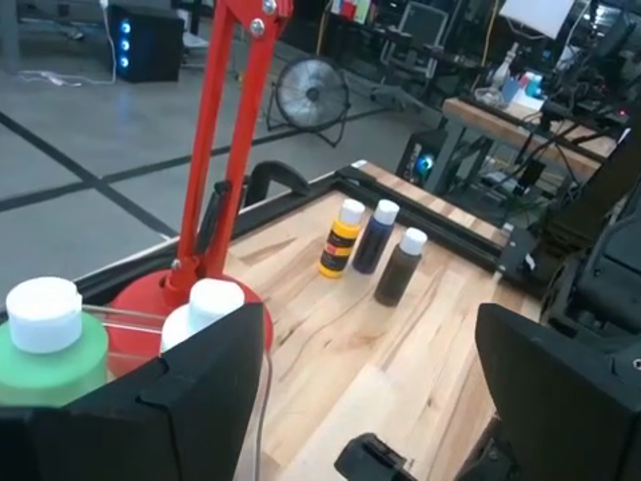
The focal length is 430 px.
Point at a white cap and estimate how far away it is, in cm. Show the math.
Position in the image: (46, 299)
Opposite edges: (39, 278), (51, 351)
Apparent span = √((51 − 39)² + (351 − 278)²) = 74 px
Actual span ≈ 3.3 cm
Distance = focal length × actual span ÷ apparent span = 430 × 3.3 ÷ 74 = 19.2 cm
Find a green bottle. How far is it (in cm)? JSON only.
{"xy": [46, 348], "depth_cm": 18.8}
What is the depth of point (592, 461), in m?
0.067
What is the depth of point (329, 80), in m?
3.360
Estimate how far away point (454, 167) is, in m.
2.484
